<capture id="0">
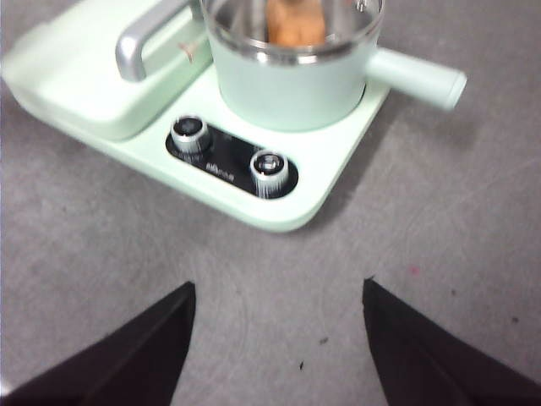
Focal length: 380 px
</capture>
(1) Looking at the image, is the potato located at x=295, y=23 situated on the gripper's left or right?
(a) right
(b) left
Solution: a
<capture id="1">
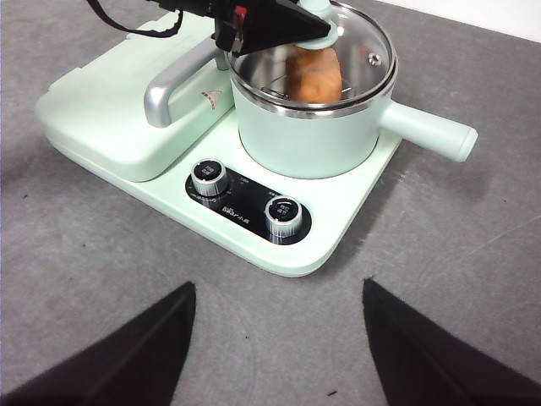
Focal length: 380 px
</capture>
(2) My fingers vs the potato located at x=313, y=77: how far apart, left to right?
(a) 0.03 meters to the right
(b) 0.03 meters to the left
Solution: a
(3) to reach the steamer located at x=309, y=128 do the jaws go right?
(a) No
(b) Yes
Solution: b
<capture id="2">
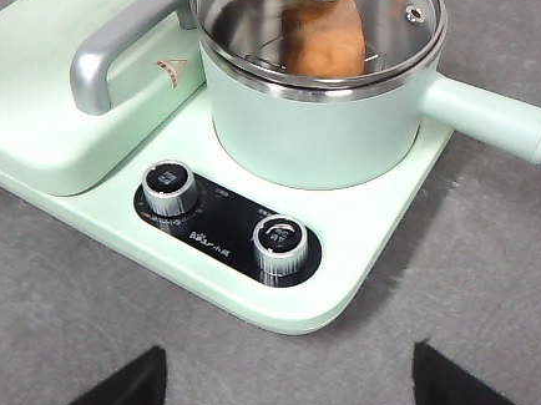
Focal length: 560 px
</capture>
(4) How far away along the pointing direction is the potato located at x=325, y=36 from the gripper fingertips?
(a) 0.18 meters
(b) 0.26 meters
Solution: b
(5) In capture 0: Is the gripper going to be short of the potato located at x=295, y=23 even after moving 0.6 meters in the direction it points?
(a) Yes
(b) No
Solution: b
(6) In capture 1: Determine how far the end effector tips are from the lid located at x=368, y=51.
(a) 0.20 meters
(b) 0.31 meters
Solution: b
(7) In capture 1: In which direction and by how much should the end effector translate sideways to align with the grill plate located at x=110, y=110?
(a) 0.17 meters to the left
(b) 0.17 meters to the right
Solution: a
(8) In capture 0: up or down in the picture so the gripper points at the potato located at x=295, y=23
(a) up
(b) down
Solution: a
